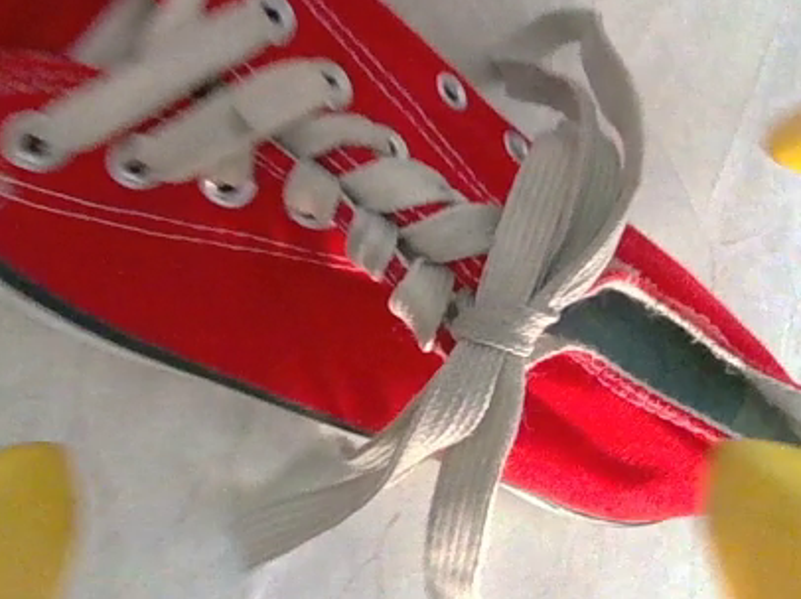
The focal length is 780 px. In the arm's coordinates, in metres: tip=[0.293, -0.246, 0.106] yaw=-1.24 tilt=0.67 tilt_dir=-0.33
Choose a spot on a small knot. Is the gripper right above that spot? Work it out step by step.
Small knot: pixel (509, 328)
Where the gripper would land: (251, 396)
Gap right in the picture ~ 0.030 m
Gap up in the picture ~ 0.015 m
Picture right, in the arm's axes = (cos(yaw), sin(yaw)) = (cos(-1.24), sin(-1.24)) = (0.325, -0.946)
Picture up, in the arm's axes = (-sin(yaw), cos(yaw)) = (0.946, 0.325)
Move = gap right * picture right + gap up * picture up = 0.030 * (0.325, -0.946) + 0.015 * (0.946, 0.325) = (0.024, -0.024) m
Target = tip + move = (0.293, -0.246) + (0.024, -0.024) = (0.317, -0.270) m
Length of the move = sqrt(0.024**2 + (-0.024)**2) = 0.034 m
Lined up (within 0.02 m)? 0.034 >= 0.02, so no
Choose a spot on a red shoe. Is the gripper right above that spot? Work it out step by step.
Red shoe: pixel (247, 184)
Where the gripper would land: (251, 396)
Gap right in the picture ~ -0.003 m
Gap up in the picture ~ 0.039 m
Picture right, in the arm's axes = (cos(yaw), sin(yaw)) = (cos(-1.24), sin(-1.24)) = (0.325, -0.946)
Picture up, in the arm's axes = (-sin(yaw), cos(yaw)) = (0.946, 0.325)
Move = gap right * picture right + gap up * picture up = -0.003 * (0.325, -0.946) + 0.039 * (0.946, 0.325) = (0.036, 0.016) m
Target = tip + move = (0.293, -0.246) + (0.036, 0.016) = (0.329, -0.230) m
Length of the move = sqrt(0.036**2 + 0.016**2) = 0.039 m
Lined up (within 0.02 m)? 0.039 >= 0.02, so no
